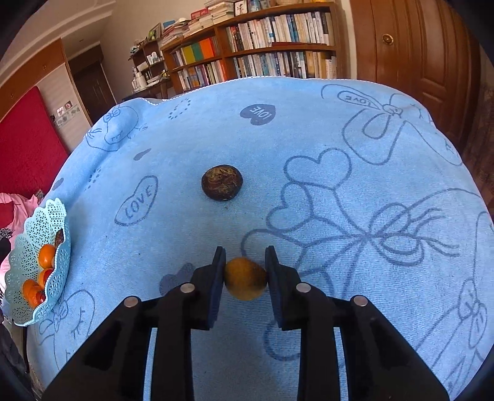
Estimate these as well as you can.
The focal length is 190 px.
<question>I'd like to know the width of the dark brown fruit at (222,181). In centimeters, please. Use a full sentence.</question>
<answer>Measured across, the dark brown fruit at (222,181) comes to 4.1cm.</answer>
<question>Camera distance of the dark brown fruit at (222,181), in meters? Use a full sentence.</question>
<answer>From the lens, the dark brown fruit at (222,181) is about 0.180m away.</answer>
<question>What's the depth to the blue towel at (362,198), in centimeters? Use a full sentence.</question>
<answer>The blue towel at (362,198) sits 15.3cm from the camera.</answer>
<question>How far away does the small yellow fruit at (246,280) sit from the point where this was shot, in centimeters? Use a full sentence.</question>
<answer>The distance between the lens and the small yellow fruit at (246,280) is 9.8cm.</answer>
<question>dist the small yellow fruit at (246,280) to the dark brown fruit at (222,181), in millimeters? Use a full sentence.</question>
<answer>A straight line from the small yellow fruit at (246,280) to the dark brown fruit at (222,181) would be 106mm long.</answer>
